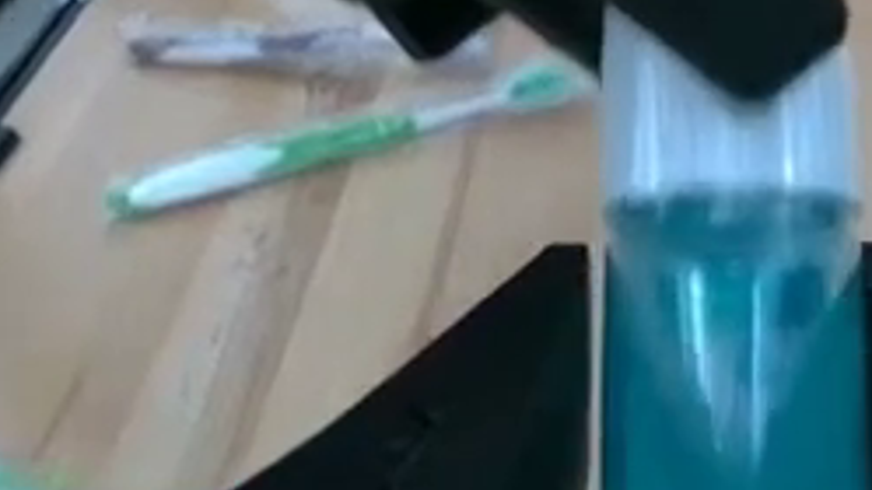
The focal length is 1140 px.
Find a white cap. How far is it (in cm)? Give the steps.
Location: (695, 141)
Edges: (604, 105), (852, 105)
Apparent size = 852 - 604 = 248 px
Real size: about 2.1 cm
Depth = focal length * real size / apparent size = 1140 * 2.1 / 248 = 9.7 cm
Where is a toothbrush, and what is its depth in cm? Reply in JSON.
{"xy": [541, 85], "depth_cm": 41.3}
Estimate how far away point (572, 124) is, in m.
0.40
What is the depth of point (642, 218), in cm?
9.3
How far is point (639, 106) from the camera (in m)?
0.10
